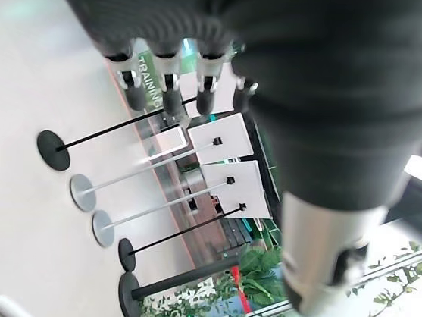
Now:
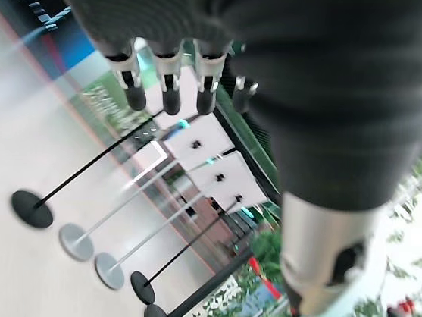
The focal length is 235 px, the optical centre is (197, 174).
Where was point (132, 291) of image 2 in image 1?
[116, 254]
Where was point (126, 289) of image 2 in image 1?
[113, 250]
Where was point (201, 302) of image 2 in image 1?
[174, 288]
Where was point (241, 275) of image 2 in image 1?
[220, 280]
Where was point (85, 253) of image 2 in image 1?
[87, 205]
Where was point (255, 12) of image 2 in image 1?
on the gripper
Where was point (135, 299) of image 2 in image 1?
[117, 262]
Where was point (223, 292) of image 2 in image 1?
[198, 288]
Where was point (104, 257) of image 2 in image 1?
[102, 215]
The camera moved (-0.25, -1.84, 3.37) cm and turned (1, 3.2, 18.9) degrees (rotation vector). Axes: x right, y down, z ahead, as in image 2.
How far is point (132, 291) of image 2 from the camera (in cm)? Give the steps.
Match in image 1: (116, 254)
Lens distortion: small
With the camera's turn undone = (116, 254) rotated by (-1, -3.2, -18.9) degrees = (133, 285)
Shift in y = 285 − 291 = -6 px, too small to triangulate
Depth ≈ 151.4 cm
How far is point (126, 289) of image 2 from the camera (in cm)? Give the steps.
Match in image 1: (113, 250)
Lens distortion: small
With the camera's turn undone = (113, 250) rotated by (-1, -3.2, -18.9) degrees = (128, 282)
Shift in y = 282 − 289 = -7 px, too small to triangulate
Depth ≈ 148.3 cm
